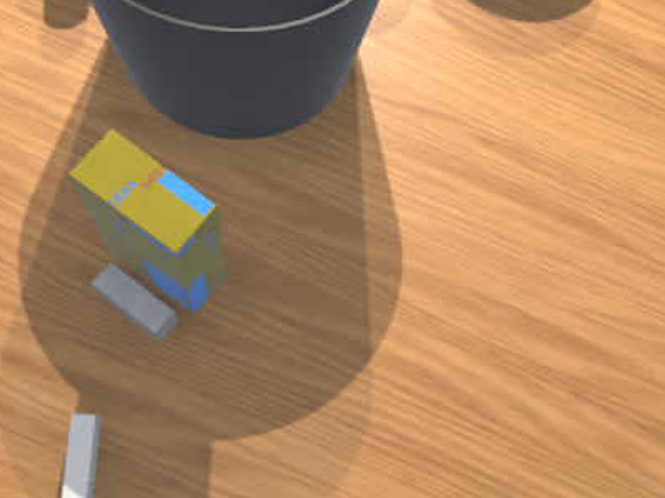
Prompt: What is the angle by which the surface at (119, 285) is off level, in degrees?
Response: 0 deg

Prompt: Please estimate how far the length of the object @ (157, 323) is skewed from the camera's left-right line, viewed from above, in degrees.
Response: 37 deg

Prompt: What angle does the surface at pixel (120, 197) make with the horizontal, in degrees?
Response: 0 deg

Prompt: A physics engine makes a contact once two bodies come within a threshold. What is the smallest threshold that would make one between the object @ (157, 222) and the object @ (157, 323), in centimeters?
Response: 0.8 centimetres

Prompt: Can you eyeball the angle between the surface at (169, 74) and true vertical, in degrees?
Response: 6 deg

